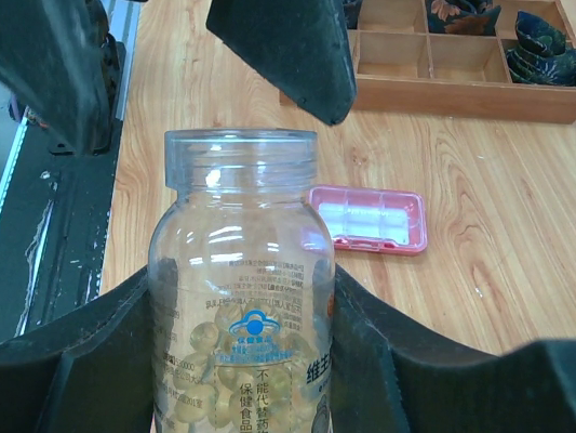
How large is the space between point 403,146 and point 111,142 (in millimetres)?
340

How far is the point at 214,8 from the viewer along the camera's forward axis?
15.9 cm

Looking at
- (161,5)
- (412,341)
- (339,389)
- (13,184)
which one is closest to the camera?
(412,341)

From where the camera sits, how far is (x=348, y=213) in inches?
16.76

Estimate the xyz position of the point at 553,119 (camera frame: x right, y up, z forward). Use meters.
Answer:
(0.309, 0.113, 0.502)

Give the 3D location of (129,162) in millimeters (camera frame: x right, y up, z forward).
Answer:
(-181, 61, 469)

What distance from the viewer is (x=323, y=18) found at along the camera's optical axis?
12.8 cm

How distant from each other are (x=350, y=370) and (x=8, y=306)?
0.393m

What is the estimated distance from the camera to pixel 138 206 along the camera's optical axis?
0.438 meters

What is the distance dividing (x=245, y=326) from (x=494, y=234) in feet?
1.294

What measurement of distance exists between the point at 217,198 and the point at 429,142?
1.448 ft

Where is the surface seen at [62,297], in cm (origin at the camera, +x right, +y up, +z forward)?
(-21.2, -7.6, 38.2)

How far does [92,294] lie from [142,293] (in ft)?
1.045

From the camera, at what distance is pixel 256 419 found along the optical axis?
0.098m

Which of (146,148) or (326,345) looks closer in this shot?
(326,345)

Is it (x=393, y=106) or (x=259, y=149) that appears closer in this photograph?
(x=259, y=149)

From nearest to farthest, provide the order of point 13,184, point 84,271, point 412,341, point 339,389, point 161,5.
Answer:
point 412,341
point 339,389
point 84,271
point 13,184
point 161,5

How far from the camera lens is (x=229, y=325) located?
9.4cm

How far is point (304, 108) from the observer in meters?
0.141

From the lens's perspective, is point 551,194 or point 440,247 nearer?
point 440,247

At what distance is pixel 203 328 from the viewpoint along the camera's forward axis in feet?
0.311

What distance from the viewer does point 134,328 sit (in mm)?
99

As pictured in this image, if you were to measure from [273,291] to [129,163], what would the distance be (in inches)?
16.52
